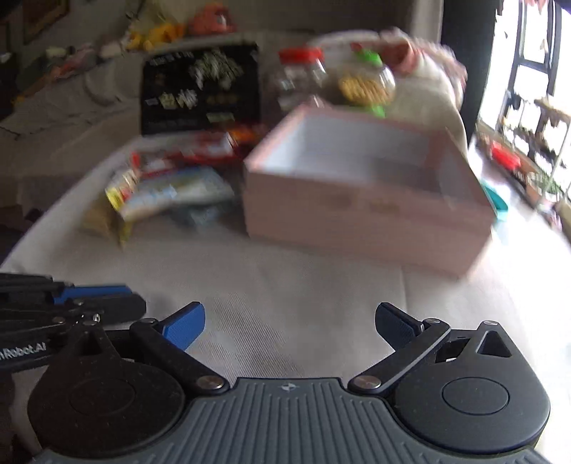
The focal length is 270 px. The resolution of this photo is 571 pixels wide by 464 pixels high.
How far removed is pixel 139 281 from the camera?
19.3 centimetres

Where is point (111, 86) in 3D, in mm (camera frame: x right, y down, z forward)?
(-883, -769, 936)

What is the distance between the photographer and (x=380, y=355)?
0.152 m

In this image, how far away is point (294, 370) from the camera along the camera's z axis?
14.7cm

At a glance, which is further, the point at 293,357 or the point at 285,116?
the point at 285,116

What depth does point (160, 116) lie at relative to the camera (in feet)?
1.365

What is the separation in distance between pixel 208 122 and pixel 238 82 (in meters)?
0.088

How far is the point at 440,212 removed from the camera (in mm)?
163

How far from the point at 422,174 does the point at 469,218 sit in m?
0.177

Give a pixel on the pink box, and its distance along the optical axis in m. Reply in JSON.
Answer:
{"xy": [357, 214], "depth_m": 0.185}

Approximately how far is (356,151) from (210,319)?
284 millimetres

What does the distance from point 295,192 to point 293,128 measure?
141mm

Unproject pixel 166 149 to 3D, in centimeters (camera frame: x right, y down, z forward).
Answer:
(-20.1, -15.2, 38.7)

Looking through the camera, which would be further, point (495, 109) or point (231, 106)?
point (495, 109)

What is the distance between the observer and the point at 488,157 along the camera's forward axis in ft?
6.592

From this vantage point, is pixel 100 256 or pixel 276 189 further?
pixel 100 256

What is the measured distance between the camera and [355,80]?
32.5cm

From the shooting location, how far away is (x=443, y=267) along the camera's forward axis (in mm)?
193
